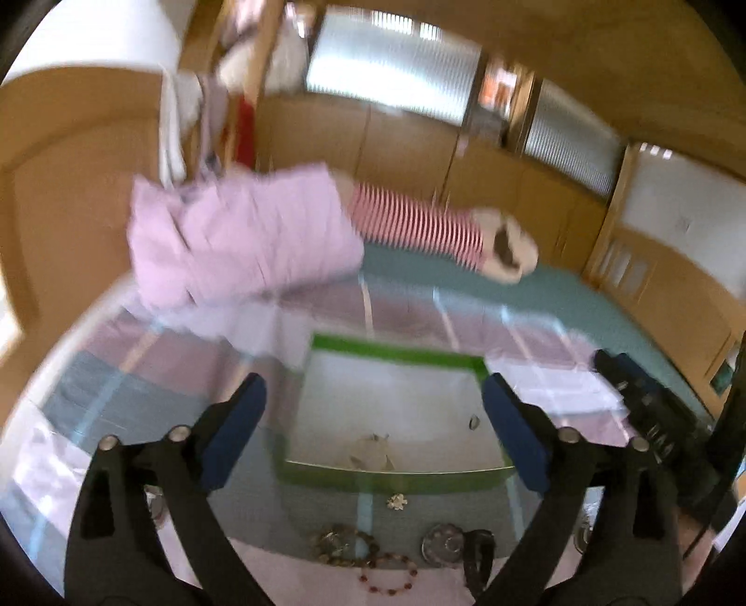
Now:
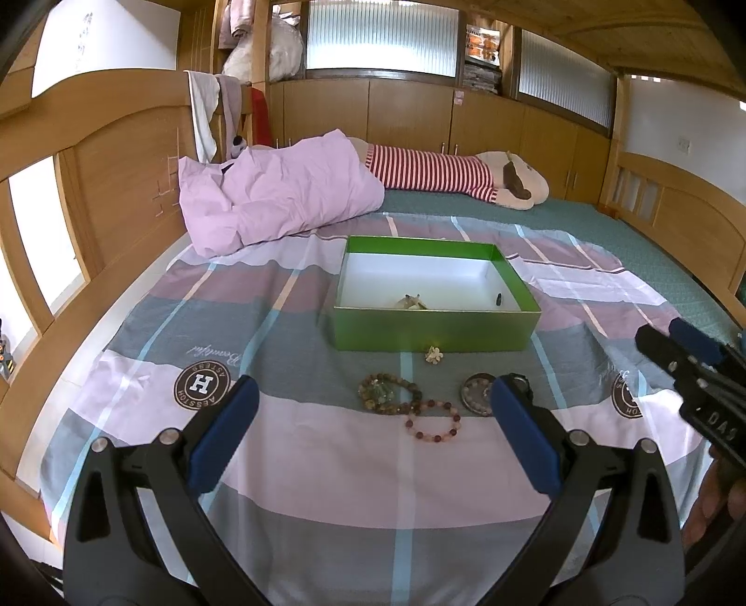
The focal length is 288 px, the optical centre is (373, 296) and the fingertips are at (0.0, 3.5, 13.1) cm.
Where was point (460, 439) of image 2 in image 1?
[415, 590]
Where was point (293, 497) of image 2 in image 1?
out of view
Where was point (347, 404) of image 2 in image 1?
[299, 553]
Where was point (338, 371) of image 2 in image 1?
[290, 514]
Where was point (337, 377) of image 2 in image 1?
[289, 522]
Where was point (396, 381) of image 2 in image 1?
[352, 531]
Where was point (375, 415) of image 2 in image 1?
[328, 566]
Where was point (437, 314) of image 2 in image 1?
[403, 475]
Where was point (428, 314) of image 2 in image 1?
[394, 475]
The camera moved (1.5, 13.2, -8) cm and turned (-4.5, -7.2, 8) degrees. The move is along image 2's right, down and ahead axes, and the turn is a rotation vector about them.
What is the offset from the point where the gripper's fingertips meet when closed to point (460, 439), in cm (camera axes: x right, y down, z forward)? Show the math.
Match in image 1: (415, 590)
Lens distortion: too large to triangulate
Estimated depth: about 26.7 cm
Right of the camera: about 9.2 cm
Down from the camera: about 15.1 cm
From the fingertips = (right, down, depth) - fingertips = (9.2, 15.1, 26.7) - (0.0, 3.5, 13.1) = (9.2, 11.6, 13.6) cm
Is that point where the fingertips would close? no
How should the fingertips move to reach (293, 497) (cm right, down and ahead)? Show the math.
Match in image 1: out of view, so can't triangulate
Estimated depth: about 20.7 cm
Right of the camera: about -7.2 cm
Down from the camera: about 18.3 cm
From the fingertips = (right, down, depth) - fingertips = (-7.2, 18.3, 20.7) - (0.0, 3.5, 13.1) = (-7.2, 14.8, 7.6) cm
Is that point where the fingertips would close? no
